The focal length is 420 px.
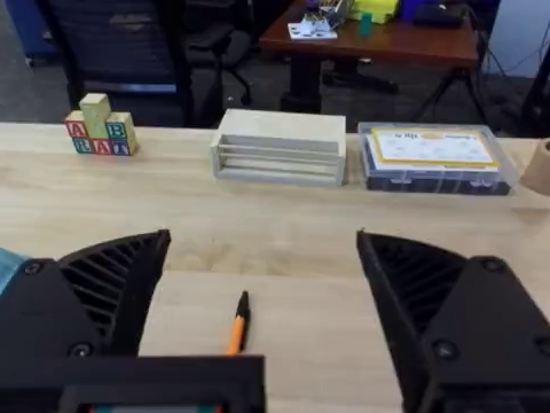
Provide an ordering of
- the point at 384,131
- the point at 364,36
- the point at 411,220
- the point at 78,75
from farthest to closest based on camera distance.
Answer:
the point at 78,75 → the point at 364,36 → the point at 384,131 → the point at 411,220

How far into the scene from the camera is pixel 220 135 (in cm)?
58.7

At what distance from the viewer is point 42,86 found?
2880 mm

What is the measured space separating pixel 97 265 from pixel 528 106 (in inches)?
109.66

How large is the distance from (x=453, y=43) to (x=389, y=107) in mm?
1242

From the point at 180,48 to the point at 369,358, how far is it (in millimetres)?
1260

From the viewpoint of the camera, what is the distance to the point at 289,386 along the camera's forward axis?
0.369 meters

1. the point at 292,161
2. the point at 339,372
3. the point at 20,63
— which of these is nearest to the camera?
the point at 339,372

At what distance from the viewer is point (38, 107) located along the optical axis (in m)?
2.636

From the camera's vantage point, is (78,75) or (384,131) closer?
(384,131)

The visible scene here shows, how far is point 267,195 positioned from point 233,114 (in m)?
0.152

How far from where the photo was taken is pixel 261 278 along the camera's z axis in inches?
18.12

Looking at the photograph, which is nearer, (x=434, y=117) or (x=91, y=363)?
(x=91, y=363)

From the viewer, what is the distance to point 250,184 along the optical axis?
23.23 inches

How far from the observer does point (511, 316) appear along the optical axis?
120mm

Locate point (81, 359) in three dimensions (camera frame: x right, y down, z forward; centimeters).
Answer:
(-4.8, 3.8, 10.2)

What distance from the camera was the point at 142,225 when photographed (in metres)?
0.520

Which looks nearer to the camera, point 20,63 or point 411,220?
point 411,220

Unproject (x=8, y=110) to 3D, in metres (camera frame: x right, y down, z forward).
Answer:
(-1.703, -0.613, 2.607)

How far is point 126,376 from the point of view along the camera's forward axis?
9.6cm

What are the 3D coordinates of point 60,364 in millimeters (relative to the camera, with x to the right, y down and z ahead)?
(-52, 38, 100)

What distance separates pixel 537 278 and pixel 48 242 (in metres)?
0.559

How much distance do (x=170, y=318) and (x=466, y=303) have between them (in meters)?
0.345
